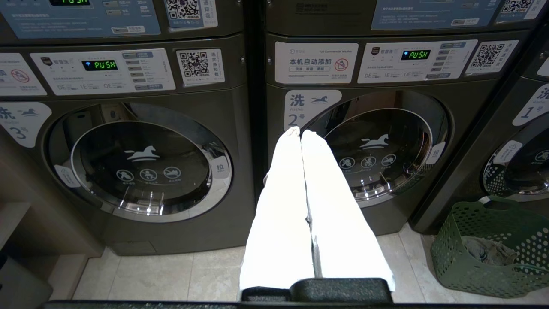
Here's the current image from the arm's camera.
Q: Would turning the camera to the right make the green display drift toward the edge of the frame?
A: Yes.
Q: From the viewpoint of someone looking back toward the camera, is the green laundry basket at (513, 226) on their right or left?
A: Left.
